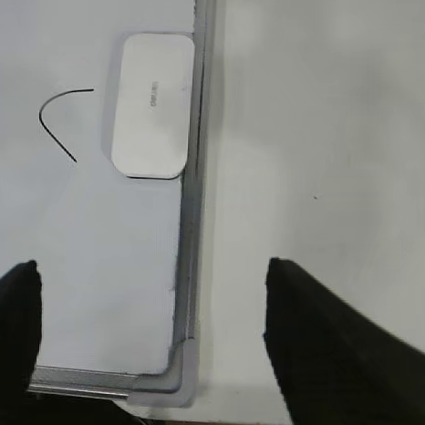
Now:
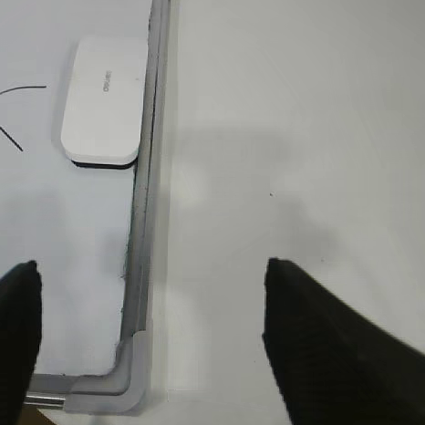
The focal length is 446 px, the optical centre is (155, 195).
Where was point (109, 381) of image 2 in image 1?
[164, 380]
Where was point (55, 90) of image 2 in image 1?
[102, 94]
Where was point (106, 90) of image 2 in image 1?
[153, 105]
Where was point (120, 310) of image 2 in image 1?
[171, 318]
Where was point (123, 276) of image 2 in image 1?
[173, 288]
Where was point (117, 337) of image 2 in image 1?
[169, 342]
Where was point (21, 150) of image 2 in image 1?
[75, 161]
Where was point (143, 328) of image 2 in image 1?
[192, 335]
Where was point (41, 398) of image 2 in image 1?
[108, 393]
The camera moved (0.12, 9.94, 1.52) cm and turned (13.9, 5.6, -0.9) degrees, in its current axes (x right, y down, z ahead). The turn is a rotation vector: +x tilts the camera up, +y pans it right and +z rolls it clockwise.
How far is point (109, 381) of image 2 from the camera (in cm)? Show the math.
Match in image 1: (164, 380)
Lens distortion: small
With the camera's turn undone = (164, 380) rotated by (-13.9, -5.6, 0.9) degrees = (114, 525)
Parallax in y = 525 - 381 = 144 px
Pixels from centre = 525 - 195 = 330 px
Depth = (focal length * move down - pixels from centre * move ahead) / parallax = (446 * 9.94 - 330 * 1.52) / 144 = (4433.24 - 501.6) / 144 = 3931.64 / 144 = 27.3 cm
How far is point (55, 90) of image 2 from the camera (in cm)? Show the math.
Match in image 1: (102, 94)
Lens distortion: small
With the camera's turn undone = (102, 94) rotated by (-13.9, -5.6, 0.9) degrees = (60, 202)
Parallax in y = 202 - 90 = 112 px
Pixels from centre = 202 - 195 = 7 px
Depth = (focal length * move down - pixels from centre * move ahead) / parallax = (446 * 9.94 - 7 * 1.52) / 112 = (4433.24 - 10.64) / 112 = 4422.6 / 112 = 39.5 cm
